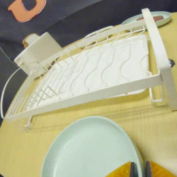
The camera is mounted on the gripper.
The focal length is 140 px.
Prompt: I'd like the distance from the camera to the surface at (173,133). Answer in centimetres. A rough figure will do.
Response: 14 centimetres

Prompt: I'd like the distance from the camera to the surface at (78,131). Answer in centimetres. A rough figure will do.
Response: 22 centimetres

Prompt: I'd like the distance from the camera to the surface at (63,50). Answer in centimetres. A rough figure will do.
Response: 42 centimetres

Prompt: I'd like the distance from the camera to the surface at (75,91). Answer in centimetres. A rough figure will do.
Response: 33 centimetres

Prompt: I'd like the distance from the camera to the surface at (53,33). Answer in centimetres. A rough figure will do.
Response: 82 centimetres

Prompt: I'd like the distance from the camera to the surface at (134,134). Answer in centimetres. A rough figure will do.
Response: 17 centimetres

